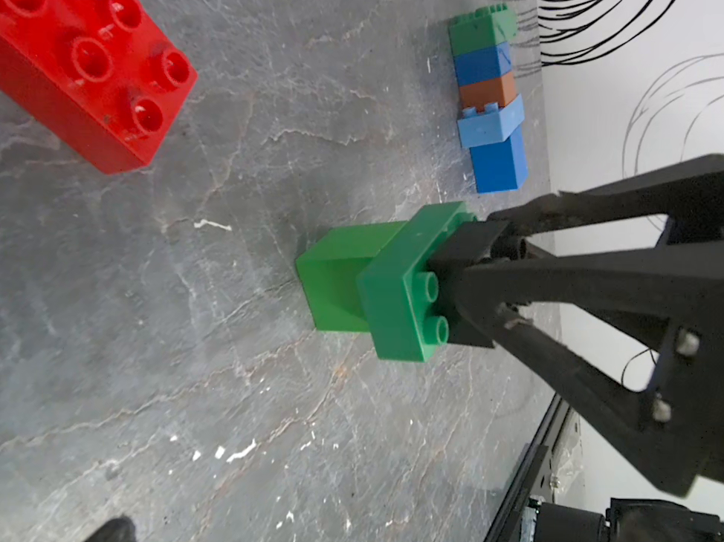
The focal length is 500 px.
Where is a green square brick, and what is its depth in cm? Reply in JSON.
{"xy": [393, 282], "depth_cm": 16.3}
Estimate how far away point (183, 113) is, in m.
0.158
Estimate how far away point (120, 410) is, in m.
0.136
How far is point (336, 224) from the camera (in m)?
0.226
